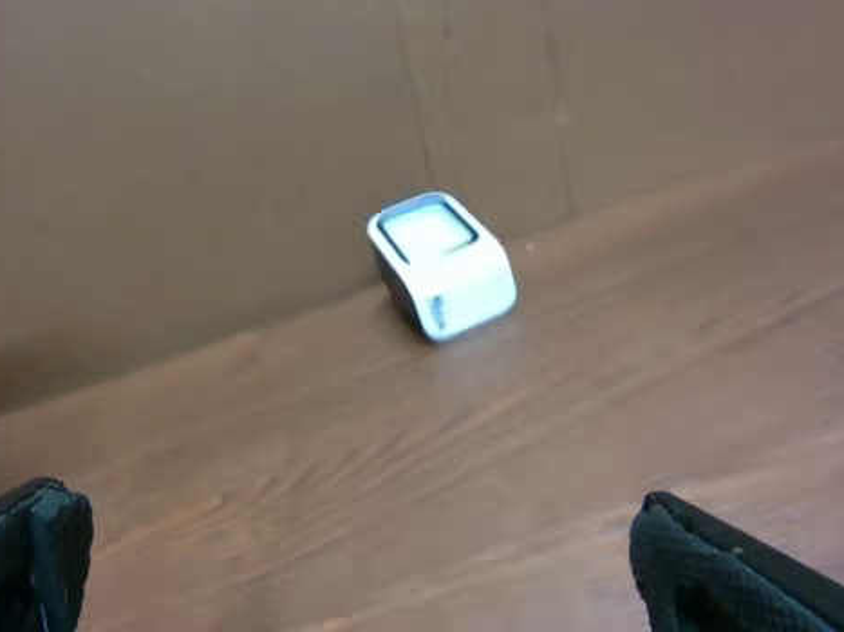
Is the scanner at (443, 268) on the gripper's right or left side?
Right
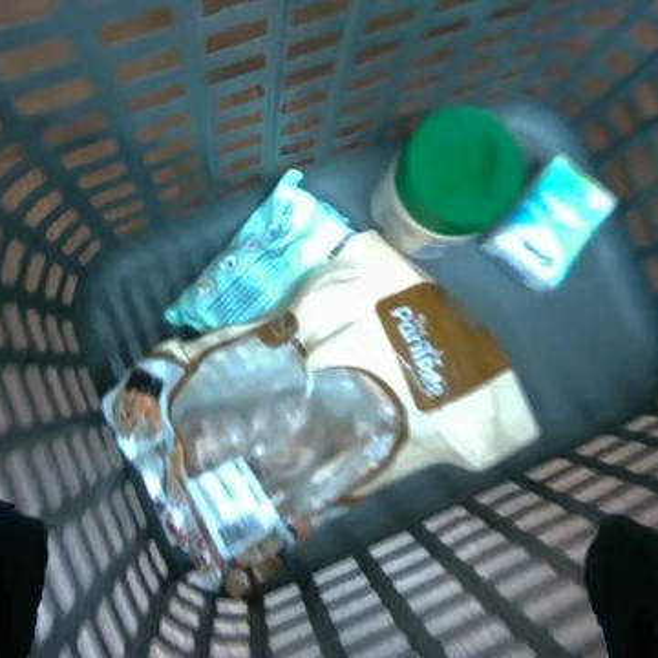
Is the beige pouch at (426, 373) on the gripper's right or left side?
Right
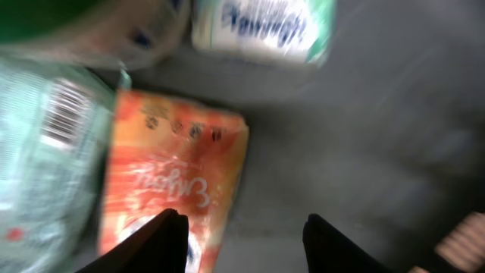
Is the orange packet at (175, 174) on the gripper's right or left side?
Left
